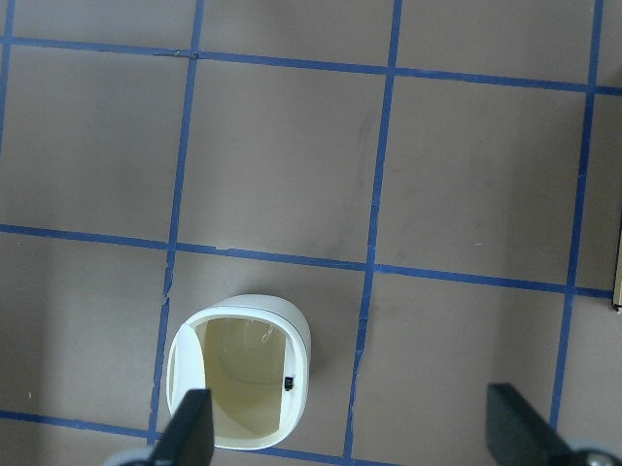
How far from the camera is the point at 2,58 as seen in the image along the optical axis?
0.562m

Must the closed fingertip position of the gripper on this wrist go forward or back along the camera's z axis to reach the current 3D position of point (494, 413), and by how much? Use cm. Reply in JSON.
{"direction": "back", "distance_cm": 2.1}

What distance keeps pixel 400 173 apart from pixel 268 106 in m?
0.179

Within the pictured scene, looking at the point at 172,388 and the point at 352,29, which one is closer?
the point at 172,388

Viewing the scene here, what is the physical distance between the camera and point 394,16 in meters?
0.536

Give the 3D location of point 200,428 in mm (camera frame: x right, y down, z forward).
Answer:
(-34, 57, 129)

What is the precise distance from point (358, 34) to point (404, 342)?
374 millimetres

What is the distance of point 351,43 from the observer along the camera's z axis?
53.9 cm

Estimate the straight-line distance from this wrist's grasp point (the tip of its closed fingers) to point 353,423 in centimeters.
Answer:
42.4

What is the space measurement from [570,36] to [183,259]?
1.752 ft

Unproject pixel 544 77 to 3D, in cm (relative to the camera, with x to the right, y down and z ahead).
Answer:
(26.8, -18.0, 52.7)

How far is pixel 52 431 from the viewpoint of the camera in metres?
0.567

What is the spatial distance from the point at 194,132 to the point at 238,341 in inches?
10.26

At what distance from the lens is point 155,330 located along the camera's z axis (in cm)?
55.8

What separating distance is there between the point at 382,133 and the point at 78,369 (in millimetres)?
479

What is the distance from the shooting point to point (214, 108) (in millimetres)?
549

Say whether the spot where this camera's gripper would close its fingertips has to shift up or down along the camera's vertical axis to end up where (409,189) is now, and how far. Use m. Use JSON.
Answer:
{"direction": "up", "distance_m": 0.108}

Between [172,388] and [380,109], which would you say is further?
[380,109]

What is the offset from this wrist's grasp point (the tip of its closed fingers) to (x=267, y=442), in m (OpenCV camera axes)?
(-0.056, 0.138, 0.258)

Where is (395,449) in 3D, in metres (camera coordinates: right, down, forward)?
(0.095, 0.265, 0.542)

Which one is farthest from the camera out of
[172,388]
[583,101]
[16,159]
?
[16,159]

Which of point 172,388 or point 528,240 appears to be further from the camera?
point 528,240

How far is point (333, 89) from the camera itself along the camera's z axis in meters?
0.541

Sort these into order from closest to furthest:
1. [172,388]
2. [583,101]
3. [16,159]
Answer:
[172,388] < [583,101] < [16,159]

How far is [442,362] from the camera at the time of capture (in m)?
0.538

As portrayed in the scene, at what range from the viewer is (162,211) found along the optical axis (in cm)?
55.4

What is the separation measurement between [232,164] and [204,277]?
0.143 meters
